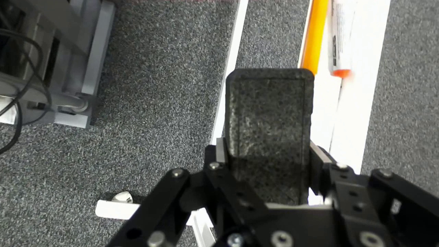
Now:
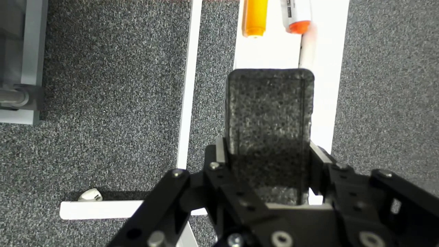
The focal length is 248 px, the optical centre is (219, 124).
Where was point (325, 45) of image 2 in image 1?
[361, 88]
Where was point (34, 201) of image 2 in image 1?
[73, 197]
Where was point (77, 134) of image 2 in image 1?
[118, 141]
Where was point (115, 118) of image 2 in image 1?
[152, 129]
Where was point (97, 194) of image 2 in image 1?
[129, 197]
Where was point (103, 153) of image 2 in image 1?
[137, 160]
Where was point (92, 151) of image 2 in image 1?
[129, 157]
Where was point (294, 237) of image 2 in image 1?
on the gripper
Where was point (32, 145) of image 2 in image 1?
[79, 147]
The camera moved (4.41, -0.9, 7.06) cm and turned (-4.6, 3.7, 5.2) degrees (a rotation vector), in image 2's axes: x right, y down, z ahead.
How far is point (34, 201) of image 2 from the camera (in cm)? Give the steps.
Match in image 1: (73, 197)
Lens distortion: small
Corrected for the turn = (73, 197) rotated by (4.6, -3.7, -5.2) degrees = (61, 192)
Disparity in x = 61 - 34 = 27 px
Pixels from centre = 61 - 219 = -158 px
Depth = (focal length * move right - pixels from centre * move ahead) / disparity = (248 * 4.41 - (-158) * 7.06) / 27 = (1093.68 - (-1115.48)) / 27 = 2209.16 / 27 = 81.8 cm
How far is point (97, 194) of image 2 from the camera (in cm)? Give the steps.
Match in image 1: (129, 197)
Lens distortion: small
Corrected for the turn = (129, 197) rotated by (4.6, -3.7, -5.2) degrees = (119, 186)
Disparity in x = 119 - 97 = 22 px
Pixels from centre = 119 - 219 = -100 px
Depth = (focal length * move right - pixels from centre * move ahead) / disparity = (248 * 4.41 - (-100) * 7.06) / 22 = (1093.68 - (-706)) / 22 = 1799.68 / 22 = 81.8 cm
